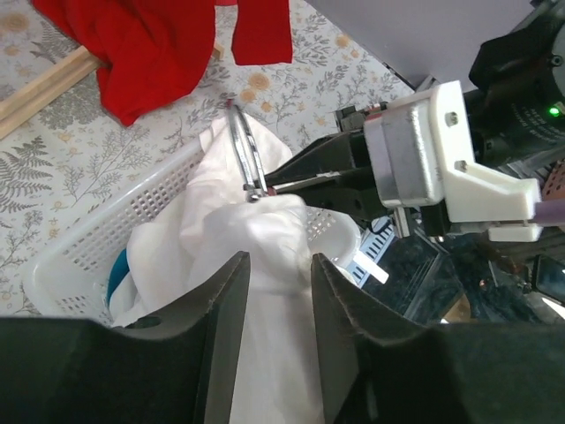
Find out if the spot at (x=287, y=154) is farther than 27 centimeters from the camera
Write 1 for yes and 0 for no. 1
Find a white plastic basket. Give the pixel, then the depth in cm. (x=107, y=239), 43.8 centimeters
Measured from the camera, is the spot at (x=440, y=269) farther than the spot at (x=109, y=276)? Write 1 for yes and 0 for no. 1
